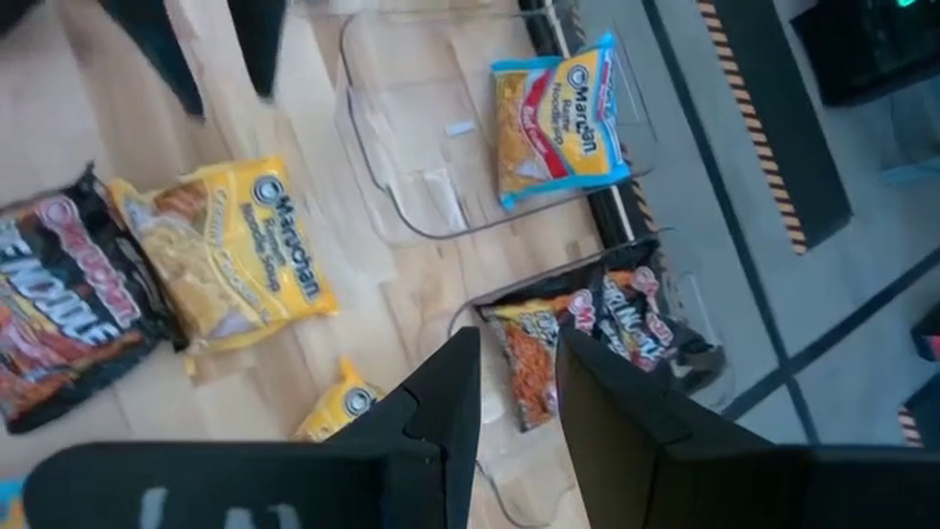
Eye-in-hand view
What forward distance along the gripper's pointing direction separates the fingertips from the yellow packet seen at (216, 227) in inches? The yellow packet seen at (216, 227): 8.4 inches.
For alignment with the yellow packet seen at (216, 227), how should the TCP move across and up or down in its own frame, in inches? It's 7.6 inches to the left and 1.3 inches down.
